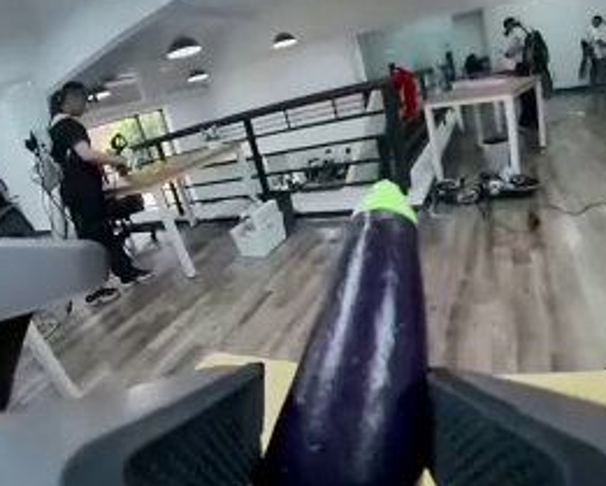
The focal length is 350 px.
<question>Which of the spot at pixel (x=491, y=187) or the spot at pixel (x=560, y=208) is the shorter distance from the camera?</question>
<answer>spot at pixel (x=560, y=208)</answer>
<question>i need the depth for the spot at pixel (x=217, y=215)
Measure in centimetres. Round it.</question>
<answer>358</answer>
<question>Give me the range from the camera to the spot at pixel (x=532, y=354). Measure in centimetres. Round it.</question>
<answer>109</answer>
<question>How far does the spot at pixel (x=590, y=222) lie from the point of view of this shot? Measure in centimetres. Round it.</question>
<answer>164</answer>
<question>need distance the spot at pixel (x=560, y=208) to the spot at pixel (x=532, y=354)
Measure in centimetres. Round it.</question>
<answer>132</answer>
